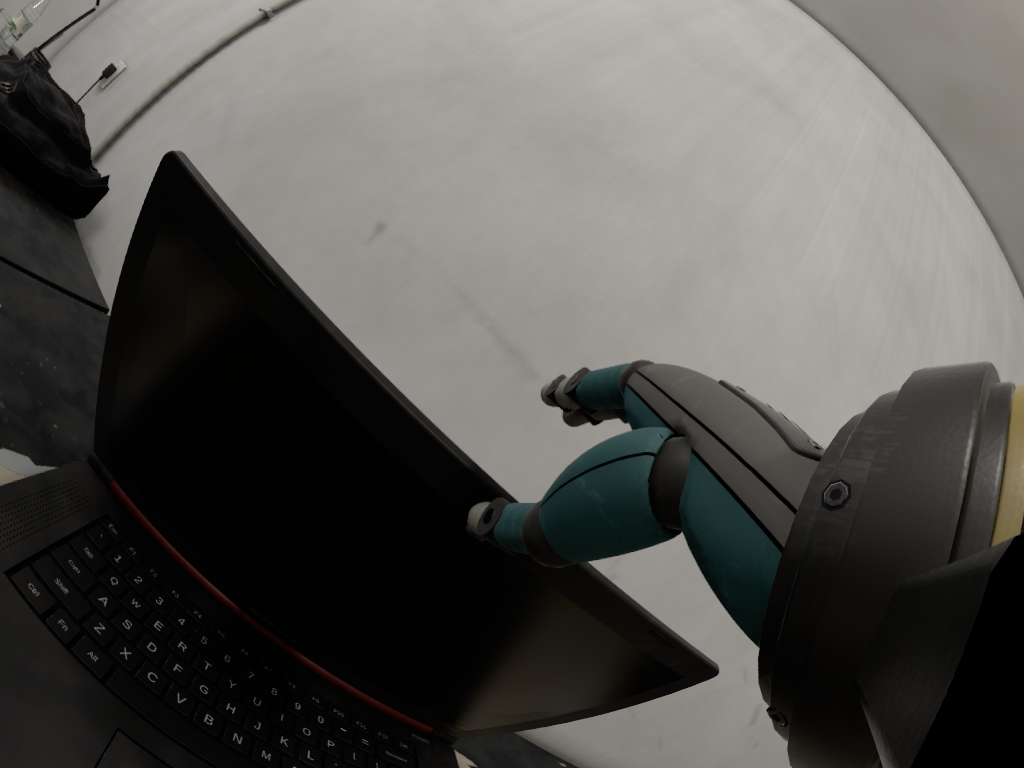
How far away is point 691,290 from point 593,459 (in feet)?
1.666

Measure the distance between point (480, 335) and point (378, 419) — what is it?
0.347 meters

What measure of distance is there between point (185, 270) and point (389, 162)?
0.468 m

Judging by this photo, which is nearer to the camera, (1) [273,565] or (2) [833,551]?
(2) [833,551]

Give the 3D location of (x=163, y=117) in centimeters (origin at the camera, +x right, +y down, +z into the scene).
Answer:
(-68.4, -52.3, 49.6)

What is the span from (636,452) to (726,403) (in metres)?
0.021

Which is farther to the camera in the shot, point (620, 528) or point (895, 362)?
point (895, 362)

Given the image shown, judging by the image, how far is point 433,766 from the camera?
228 millimetres

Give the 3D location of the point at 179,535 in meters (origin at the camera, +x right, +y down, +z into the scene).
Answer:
(-0.223, 0.102, 0.205)

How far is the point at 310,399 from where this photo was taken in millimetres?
140

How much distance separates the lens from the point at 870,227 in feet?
1.970

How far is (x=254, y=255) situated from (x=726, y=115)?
0.822 meters

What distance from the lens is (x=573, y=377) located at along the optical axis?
0.523 ft

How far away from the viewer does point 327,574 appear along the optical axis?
0.184 m

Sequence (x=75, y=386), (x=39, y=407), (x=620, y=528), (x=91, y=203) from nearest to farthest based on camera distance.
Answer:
(x=620, y=528) < (x=39, y=407) < (x=75, y=386) < (x=91, y=203)

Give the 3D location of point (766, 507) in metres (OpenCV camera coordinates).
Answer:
(0.037, 0.018, 0.051)

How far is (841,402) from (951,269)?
2.425ft

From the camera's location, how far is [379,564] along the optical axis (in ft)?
0.566

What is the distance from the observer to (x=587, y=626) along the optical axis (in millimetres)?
173

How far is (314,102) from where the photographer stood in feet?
1.706

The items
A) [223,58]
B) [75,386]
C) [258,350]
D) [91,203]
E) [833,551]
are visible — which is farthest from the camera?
[223,58]

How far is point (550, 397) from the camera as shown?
176mm
